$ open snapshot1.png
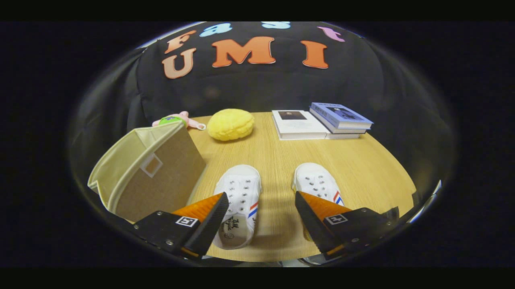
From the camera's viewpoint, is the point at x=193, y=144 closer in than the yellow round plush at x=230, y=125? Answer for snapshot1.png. yes
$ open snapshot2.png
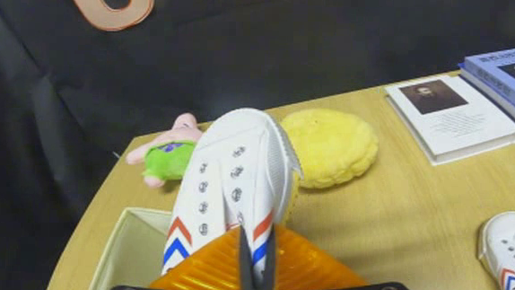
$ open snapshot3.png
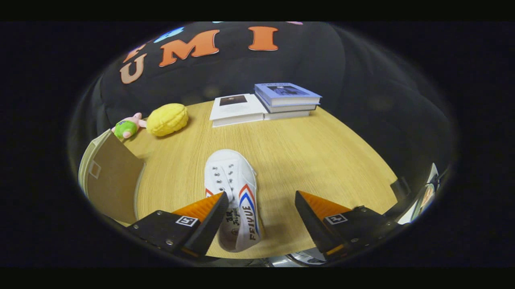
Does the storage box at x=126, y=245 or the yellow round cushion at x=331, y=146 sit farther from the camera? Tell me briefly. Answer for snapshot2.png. Probably the yellow round cushion.
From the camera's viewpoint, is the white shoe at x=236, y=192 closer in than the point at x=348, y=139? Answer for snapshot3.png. yes
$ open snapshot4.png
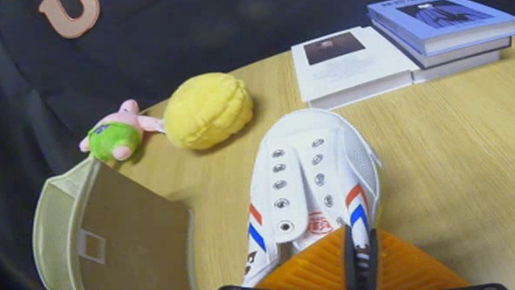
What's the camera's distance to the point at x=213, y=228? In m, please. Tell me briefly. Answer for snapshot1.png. The point at x=213, y=228 sits about 0.074 metres away.
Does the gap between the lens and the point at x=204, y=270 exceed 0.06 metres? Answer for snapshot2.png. yes
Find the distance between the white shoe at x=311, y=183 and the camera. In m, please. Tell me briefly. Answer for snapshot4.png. That's 0.133 metres.
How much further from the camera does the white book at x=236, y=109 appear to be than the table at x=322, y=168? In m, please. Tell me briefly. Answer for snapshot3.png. Approximately 0.140 metres.
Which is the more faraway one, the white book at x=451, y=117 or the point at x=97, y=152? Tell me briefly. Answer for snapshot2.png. The point at x=97, y=152 sits farther back.
